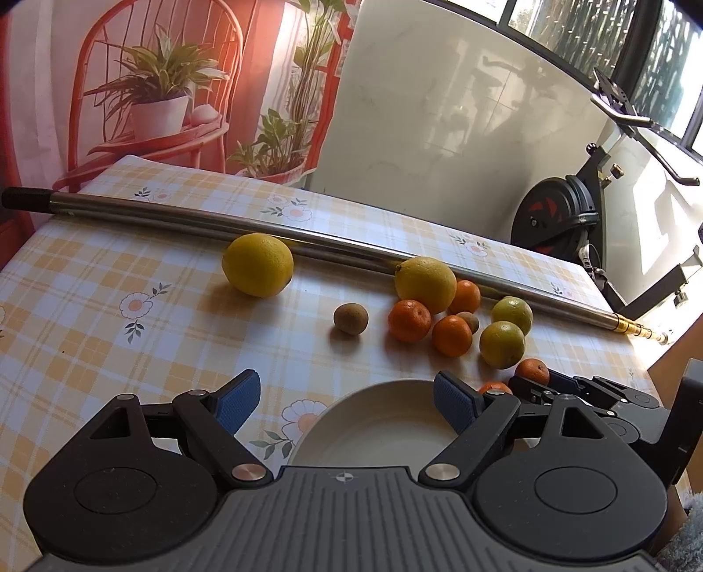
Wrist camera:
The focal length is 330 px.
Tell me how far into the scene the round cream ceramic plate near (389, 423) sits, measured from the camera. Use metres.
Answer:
0.223m
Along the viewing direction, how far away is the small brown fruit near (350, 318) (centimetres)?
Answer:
27.2cm
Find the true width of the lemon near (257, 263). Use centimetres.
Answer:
6.0cm
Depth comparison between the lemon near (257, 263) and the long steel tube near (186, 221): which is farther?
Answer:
The long steel tube
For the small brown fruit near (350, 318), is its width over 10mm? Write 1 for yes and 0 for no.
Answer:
1
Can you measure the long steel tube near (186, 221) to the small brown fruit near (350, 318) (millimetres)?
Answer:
197mm
